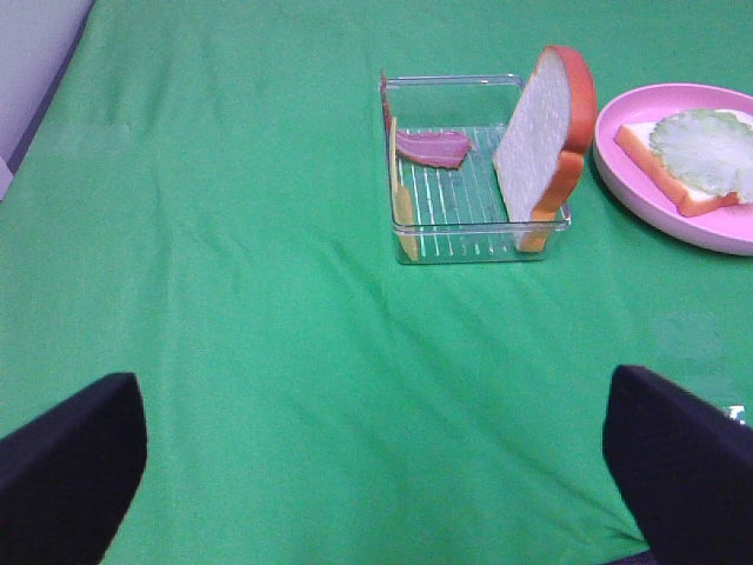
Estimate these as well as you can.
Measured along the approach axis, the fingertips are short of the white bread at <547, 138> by 31.5 cm.
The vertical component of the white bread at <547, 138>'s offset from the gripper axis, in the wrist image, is 0.4 cm up.
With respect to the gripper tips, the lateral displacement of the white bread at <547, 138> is 12.8 cm right.
